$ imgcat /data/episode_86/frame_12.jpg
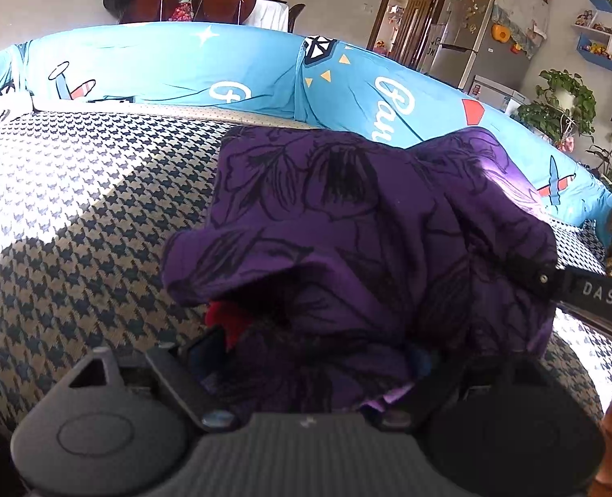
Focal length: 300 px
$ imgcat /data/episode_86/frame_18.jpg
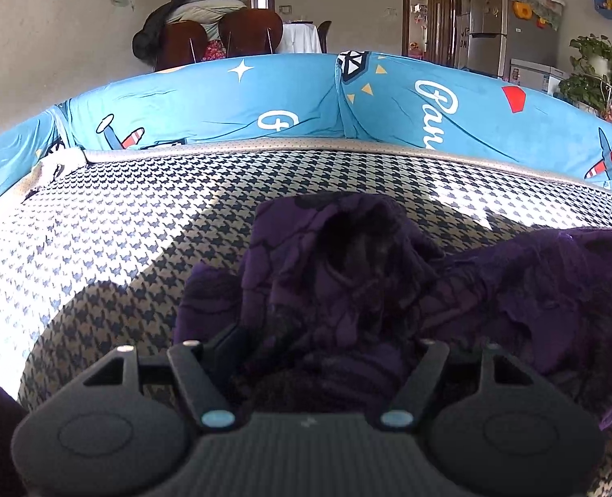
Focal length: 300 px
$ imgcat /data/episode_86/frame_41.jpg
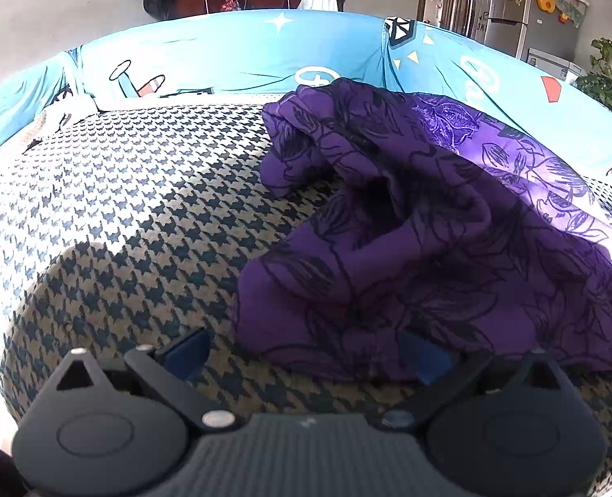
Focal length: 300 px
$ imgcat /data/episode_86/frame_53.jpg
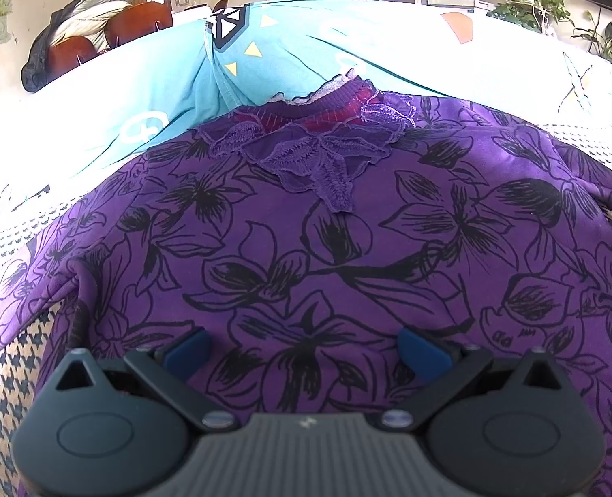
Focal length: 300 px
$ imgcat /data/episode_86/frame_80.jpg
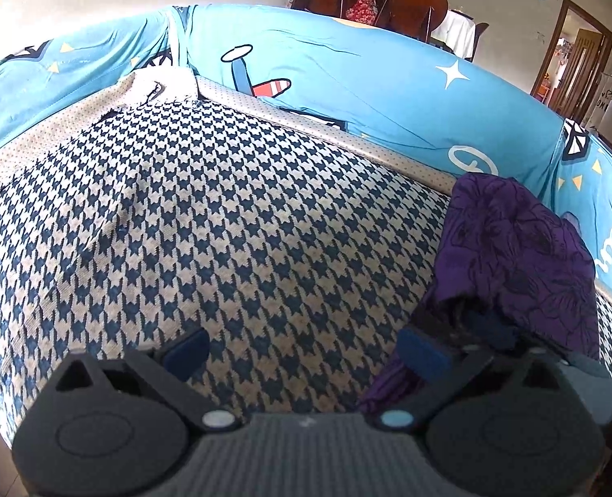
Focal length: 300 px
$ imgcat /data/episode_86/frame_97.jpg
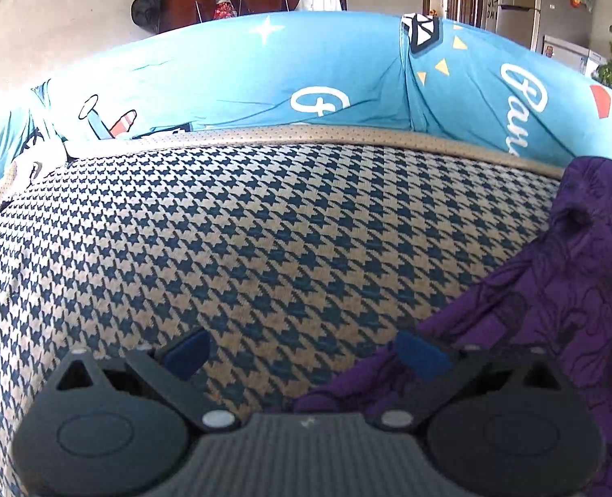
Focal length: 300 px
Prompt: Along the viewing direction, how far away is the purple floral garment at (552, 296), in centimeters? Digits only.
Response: 16.8

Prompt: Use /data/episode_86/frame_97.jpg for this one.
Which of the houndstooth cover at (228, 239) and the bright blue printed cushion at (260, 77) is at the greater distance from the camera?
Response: bright blue printed cushion

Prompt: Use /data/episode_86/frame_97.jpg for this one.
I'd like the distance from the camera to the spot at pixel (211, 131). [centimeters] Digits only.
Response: 38.2

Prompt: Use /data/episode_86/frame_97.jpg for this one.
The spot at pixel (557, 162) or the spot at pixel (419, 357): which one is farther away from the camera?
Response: spot at pixel (557, 162)

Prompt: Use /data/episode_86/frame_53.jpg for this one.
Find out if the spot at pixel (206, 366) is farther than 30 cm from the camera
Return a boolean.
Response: false

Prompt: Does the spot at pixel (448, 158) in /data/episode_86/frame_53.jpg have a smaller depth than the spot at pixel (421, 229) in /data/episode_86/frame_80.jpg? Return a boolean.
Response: true

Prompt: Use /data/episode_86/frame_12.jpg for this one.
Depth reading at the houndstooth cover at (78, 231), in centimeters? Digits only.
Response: 22.7

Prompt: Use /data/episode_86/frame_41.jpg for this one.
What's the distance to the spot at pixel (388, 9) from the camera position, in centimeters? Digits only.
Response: 292.7

